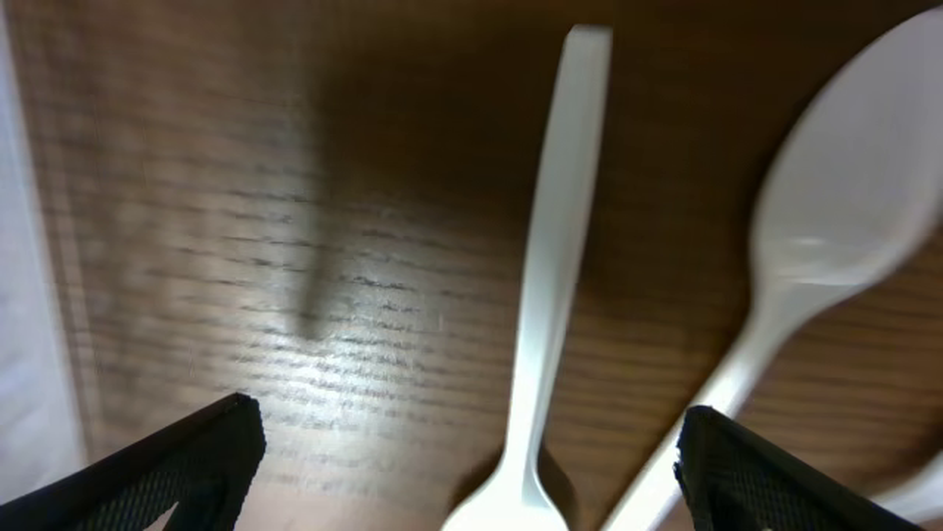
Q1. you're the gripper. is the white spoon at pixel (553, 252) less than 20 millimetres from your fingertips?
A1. no

